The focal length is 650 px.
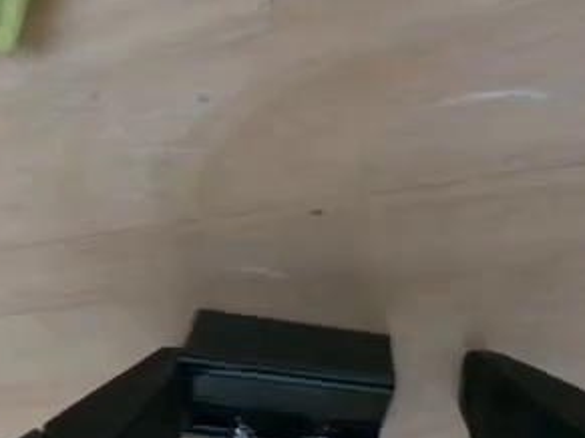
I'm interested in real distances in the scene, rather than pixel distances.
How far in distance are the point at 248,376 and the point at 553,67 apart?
2.30 inches

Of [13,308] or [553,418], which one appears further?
[13,308]

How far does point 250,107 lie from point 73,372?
0.051m

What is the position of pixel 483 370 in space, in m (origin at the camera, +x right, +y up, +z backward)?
(0.028, -0.023, -0.096)

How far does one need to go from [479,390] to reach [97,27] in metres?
0.076

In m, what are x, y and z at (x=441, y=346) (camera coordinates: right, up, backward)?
(0.022, -0.019, -0.099)

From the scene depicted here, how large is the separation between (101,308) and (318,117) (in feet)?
0.144

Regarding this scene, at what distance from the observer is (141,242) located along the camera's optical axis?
0.096 meters

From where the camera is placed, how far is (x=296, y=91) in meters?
0.090

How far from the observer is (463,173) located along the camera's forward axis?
92 millimetres

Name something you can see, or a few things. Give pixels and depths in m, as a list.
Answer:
- black binder clip (286,380): 0.091 m

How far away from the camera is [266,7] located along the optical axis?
8.8 centimetres

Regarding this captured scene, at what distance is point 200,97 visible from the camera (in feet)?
0.298

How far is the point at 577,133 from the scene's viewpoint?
0.090m

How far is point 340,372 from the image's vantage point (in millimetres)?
92

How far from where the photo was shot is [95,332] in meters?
0.100
